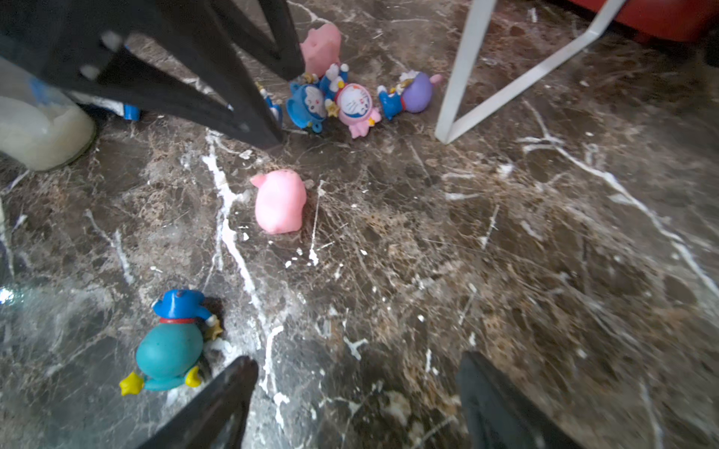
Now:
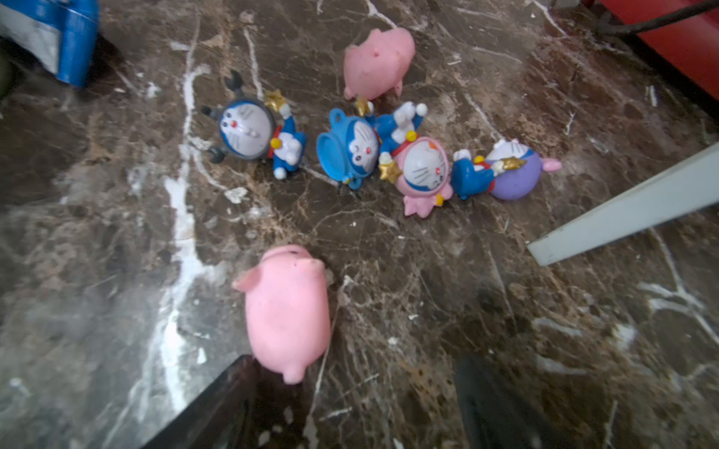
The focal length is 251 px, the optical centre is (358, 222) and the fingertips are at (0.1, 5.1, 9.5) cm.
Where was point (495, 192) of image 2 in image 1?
[407, 107]
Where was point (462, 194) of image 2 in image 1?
[387, 115]
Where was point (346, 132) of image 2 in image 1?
[301, 94]
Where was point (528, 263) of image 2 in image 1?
[438, 146]
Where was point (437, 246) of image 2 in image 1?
[376, 151]
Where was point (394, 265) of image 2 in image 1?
[350, 168]
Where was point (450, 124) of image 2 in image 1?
[379, 77]
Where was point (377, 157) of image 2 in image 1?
[323, 104]
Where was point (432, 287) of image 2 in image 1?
[375, 173]
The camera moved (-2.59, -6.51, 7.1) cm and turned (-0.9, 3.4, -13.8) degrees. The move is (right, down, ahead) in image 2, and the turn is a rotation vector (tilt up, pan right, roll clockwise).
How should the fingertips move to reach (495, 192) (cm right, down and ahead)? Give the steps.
In image 1: (407, 107)
Lens distortion: small
Without the rotation = (407, 107) rotated by (0.9, -3.4, 13.8) degrees = (418, 117)
Disparity in x = 418 - 495 = -77 px
Pixels from centre = 418 - 358 = 60 px
Depth = (focal length * move right - pixels from centre * move ahead) / disparity = (251 * (-2.59) - 60 * 7.1) / (-77) = (-650.09 - 426) / (-77) = -1076.09 / (-77) = 14.0 cm
Right of the camera = (x - centre x) * depth / focal length = (495 - 358) * 14.0 / 251 = 7.6 cm
Down from the camera = (y - centre y) * depth / focal length = (192 - 222) * 14.0 / 251 = -1.7 cm
Offset = (right, down, depth) - fingertips = (7.6, -1.7, 14.0) - (0.1, 5.1, 9.5) = (7.5, -6.8, 4.5) cm
If I closed now, would that point be between the fingertips? no
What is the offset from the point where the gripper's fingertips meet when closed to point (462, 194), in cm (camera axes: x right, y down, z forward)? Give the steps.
In image 1: (387, 115)
Lens distortion: small, but non-square pixels can throw off triangulation
Depth by eye ≈ 13.8 cm
Right of the camera = (x - centre x) * depth / focal length = (462 - 358) * 13.8 / 251 = 5.7 cm
Down from the camera = (y - centre y) * depth / focal length = (194 - 222) * 13.8 / 251 = -1.5 cm
Offset = (right, down, depth) - fingertips = (5.7, -1.5, 13.8) - (0.1, 5.1, 9.5) = (5.6, -6.6, 4.3) cm
If I closed now, would that point be between the fingertips? no
